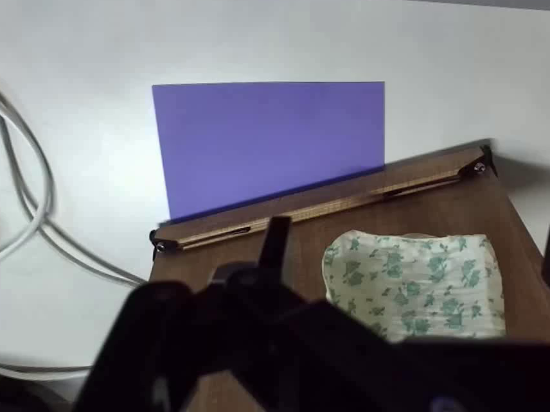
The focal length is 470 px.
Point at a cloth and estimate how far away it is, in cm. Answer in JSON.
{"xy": [414, 276], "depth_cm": 42.4}
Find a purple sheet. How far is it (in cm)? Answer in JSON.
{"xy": [272, 142], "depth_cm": 54.0}
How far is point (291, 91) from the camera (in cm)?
52.1
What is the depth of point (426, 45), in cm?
50.4
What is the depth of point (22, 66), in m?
0.514
